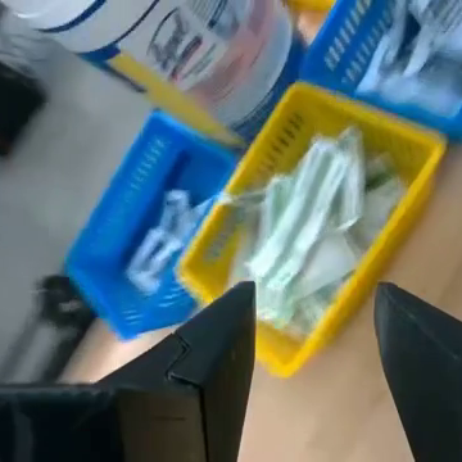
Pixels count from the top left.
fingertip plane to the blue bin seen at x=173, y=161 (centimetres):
27.5
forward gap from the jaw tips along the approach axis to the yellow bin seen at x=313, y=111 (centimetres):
19.5
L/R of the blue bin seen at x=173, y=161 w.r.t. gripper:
left
